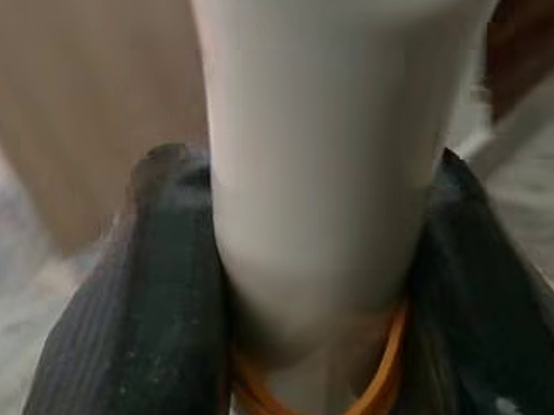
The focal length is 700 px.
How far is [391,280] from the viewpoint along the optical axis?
0.07m

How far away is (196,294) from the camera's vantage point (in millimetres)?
65

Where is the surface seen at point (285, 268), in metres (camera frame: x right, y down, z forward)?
(0.001, 0.005, 0.066)

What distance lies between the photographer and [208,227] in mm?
69

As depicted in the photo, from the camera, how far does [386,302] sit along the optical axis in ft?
0.23

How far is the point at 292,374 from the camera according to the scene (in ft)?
0.25

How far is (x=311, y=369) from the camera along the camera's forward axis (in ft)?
0.25

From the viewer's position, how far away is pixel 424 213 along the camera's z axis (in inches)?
2.75

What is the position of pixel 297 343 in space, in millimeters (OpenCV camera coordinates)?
(2, 14, 72)

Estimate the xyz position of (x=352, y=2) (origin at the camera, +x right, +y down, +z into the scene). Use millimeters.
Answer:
(7, -20, 66)

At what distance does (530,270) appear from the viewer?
74 mm

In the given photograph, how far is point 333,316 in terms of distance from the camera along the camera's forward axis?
0.07m
